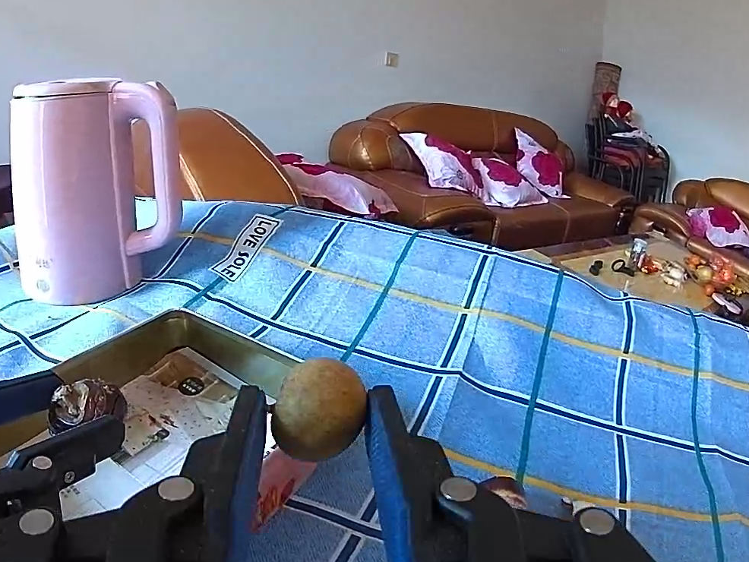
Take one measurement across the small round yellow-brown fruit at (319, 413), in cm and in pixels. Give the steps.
Real span ~ 2.7 cm
Endpoints: (303, 460), (337, 361)
Apparent span = sqrt((337 - 303)**2 + (460 - 361)**2) = 105 px
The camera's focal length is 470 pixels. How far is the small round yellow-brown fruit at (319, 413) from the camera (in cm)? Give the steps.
Depth = focal length * real span / apparent span = 470 * 2.7 / 105 = 12.1 cm
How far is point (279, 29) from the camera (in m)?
2.232
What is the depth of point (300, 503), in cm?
23.9
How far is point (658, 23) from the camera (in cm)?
281.9
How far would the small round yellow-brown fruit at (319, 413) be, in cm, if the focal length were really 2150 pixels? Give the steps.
Depth = focal length * real span / apparent span = 2150 * 2.7 / 105 = 55.3 cm
